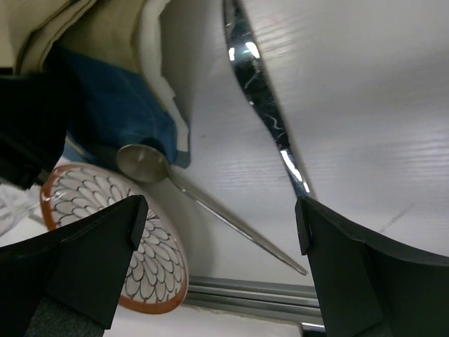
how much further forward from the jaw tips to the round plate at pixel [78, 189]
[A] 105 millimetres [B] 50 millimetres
A

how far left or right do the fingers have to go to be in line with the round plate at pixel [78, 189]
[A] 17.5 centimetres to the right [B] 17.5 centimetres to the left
B

